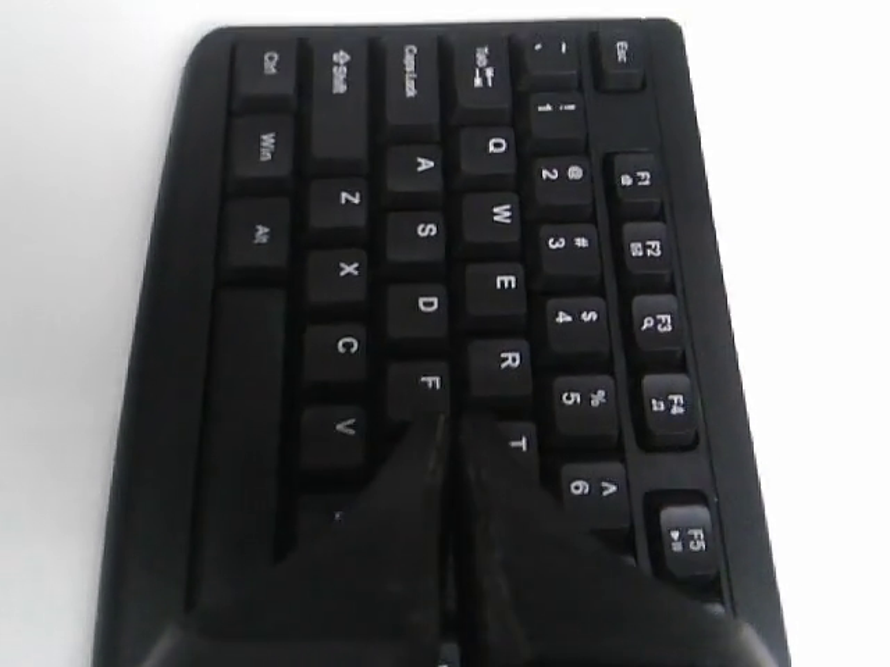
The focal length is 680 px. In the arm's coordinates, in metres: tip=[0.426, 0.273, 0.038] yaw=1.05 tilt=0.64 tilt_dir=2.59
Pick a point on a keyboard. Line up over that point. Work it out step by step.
Keyboard: pixel (452, 218)
Where the gripper would land: (444, 498)
Gap right in the picture ≈ 0.002 m
Gap up in the picture ≈ 0.068 m
Picture right, in the arm's axes = (cos(yaw), sin(yaw)) = (cos(1.05), sin(1.05)) = (0.498, 0.867)
Picture up, in the arm's axes = (-sin(yaw), cos(yaw)) = (-0.867, 0.498)
Move = gap right × picture right + gap up × picture up = 0.002 × (0.498, 0.867) + 0.068 × (-0.867, 0.498) = (-0.058, 0.036) m
Target = tip + move = (0.426, 0.273) + (-0.058, 0.036) = (0.368, 0.309) m
Distance to move = √((-0.058)² + 0.036²) = 0.068 m
Lined up before the move (within 0.02 m)? 0.068 ≥ 0.02, so no
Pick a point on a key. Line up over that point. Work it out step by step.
Key: pixel (338, 104)
Where the gripper would land: (444, 498)
Gap right in the picture ≈ -0.029 m
Gap up in the picture ≈ 0.100 m
Picture right, in the arm's axes = (cos(yaw), sin(yaw)) = (cos(1.05), sin(1.05)) = (0.498, 0.867)
Picture up, in the arm's axes = (-sin(yaw), cos(yaw)) = (-0.867, 0.498)
Move = gap right × picture right + gap up × picture up = -0.029 × (0.498, 0.867) + 0.100 × (-0.867, 0.498) = (-0.101, 0.025) m
Target = tip + move = (0.426, 0.273) + (-0.101, 0.025) = (0.325, 0.298) m
Distance to move = √((-0.101)² + 0.025²) = 0.104 m
Lined up before the move (within 0.02 m)? 0.104 ≥ 0.02, so no
